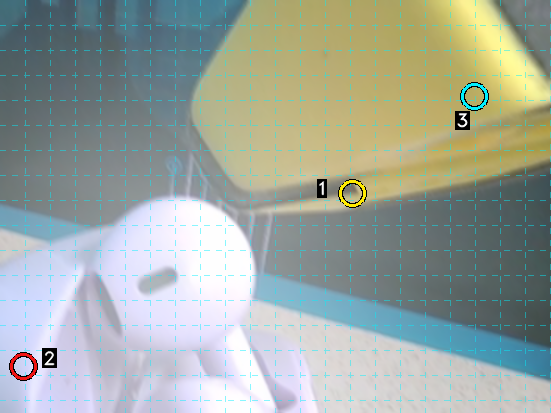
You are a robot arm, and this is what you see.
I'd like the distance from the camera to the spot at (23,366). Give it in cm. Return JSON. {"value_cm": 5.2}
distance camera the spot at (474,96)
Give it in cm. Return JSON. {"value_cm": 7.2}
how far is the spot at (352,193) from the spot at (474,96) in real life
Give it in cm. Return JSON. {"value_cm": 3.6}
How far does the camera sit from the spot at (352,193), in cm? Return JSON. {"value_cm": 10.6}
